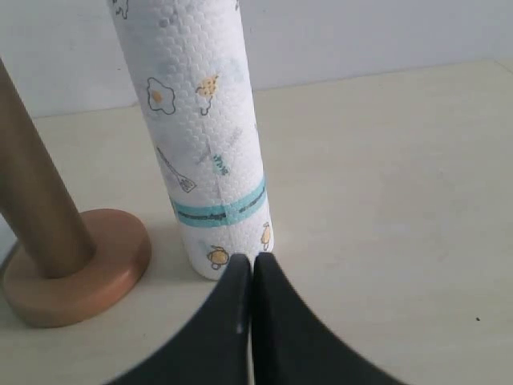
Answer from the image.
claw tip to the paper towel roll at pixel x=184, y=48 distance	16.3 centimetres.
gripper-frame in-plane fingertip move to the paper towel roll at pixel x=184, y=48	Left: 4.0 centimetres, up: 6.0 centimetres.
